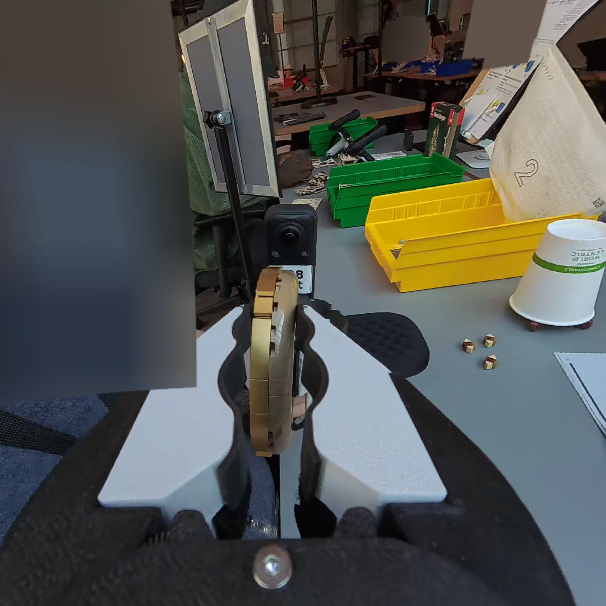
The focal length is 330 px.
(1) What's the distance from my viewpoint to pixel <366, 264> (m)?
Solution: 0.685m.
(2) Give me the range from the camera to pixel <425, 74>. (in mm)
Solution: 4167mm.
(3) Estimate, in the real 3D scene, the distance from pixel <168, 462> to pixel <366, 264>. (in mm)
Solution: 646mm.
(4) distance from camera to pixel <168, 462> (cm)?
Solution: 6.5cm.
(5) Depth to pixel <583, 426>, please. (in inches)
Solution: 13.6in.
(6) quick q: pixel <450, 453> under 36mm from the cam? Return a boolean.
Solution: False
